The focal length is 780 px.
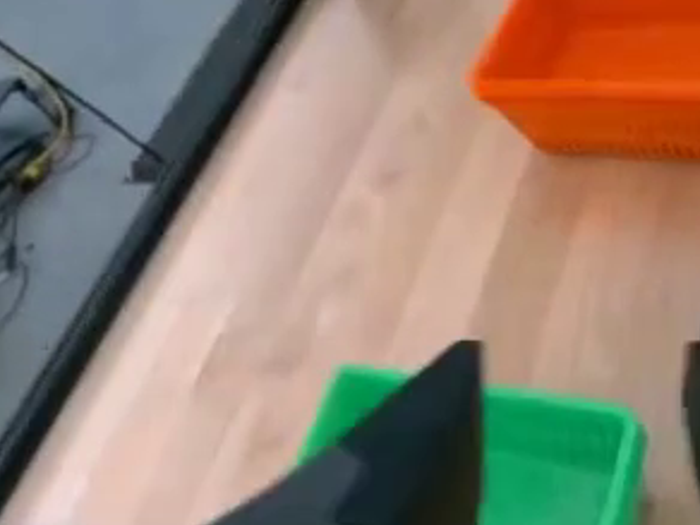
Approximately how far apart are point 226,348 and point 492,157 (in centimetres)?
21.7

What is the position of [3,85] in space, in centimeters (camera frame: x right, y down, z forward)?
(-120.3, -63.4, 305.9)

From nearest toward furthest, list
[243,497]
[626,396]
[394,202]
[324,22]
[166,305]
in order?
[626,396]
[243,497]
[394,202]
[166,305]
[324,22]

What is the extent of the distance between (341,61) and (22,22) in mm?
3318

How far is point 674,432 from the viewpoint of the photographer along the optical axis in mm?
340

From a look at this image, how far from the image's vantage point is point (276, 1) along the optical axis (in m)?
0.74

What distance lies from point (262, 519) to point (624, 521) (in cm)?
26.2

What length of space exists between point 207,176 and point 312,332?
8.54 inches

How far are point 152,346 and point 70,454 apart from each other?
86 millimetres

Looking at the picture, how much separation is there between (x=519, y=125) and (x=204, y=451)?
0.903 feet

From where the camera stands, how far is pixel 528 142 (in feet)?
1.61

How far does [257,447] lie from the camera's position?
481 mm

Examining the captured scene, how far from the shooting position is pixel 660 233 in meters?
0.40

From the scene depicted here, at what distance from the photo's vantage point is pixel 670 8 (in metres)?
0.45

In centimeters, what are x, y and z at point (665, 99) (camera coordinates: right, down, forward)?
(15.7, -8.2, 36.5)

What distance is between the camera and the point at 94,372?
23.84 inches

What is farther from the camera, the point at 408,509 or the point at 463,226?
the point at 463,226

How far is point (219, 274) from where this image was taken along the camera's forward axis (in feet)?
1.94

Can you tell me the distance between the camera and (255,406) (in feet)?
1.64

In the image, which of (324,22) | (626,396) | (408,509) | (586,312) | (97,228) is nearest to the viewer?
(408,509)

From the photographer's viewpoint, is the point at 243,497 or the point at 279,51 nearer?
the point at 243,497

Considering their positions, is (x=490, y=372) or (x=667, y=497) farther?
(x=490, y=372)

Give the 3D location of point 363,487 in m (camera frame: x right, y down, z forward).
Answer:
(0.001, 0.019, 0.067)
